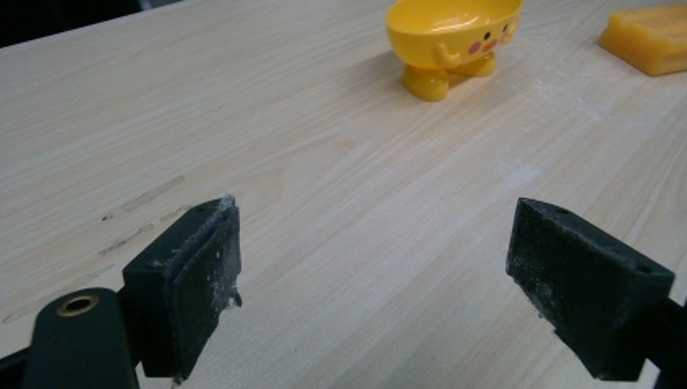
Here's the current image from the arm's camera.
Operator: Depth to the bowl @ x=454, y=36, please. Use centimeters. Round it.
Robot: 24cm from the camera.
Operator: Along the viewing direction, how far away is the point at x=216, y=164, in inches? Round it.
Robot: That's 9in.
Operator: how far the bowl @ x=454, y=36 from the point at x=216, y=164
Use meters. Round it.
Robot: Around 0.19m.
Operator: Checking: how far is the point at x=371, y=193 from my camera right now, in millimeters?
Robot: 220mm.
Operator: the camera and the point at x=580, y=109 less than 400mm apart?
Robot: yes
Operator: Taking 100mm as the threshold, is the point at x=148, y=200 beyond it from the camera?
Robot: yes
